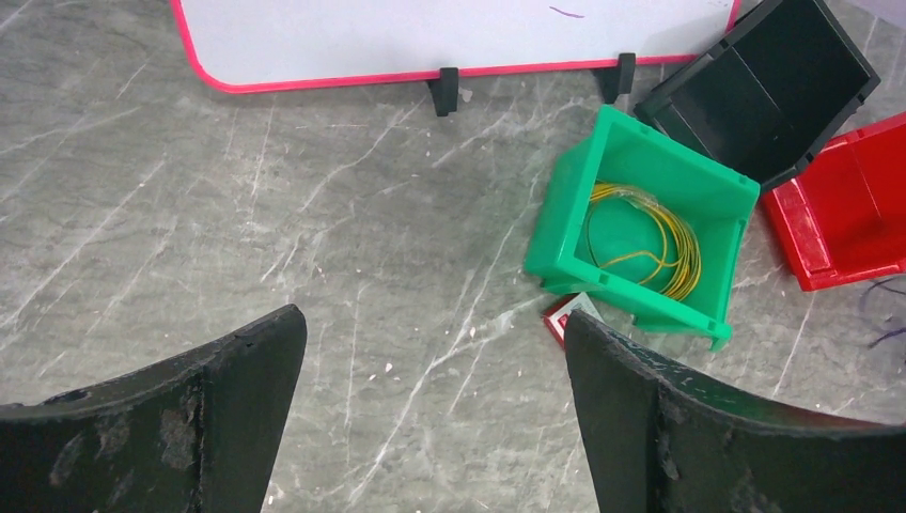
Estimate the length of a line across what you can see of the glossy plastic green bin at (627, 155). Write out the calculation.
Real size ≈ 16.3 cm
Edges: (548, 186), (735, 262)
Size in the image = √((735 - 548)² + (262 - 186)²) = 202 px
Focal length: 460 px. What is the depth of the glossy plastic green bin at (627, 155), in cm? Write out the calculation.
Distance from the camera = focal length · real size / size in the image = 460 · 16.3 / 202 = 37.1 cm
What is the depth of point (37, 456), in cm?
5.3
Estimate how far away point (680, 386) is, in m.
0.08
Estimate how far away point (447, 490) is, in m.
0.33
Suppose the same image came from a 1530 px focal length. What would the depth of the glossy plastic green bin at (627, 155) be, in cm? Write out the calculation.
Distance from the camera = focal length · real size / size in the image = 1530 · 16.3 / 202 = 123.5 cm
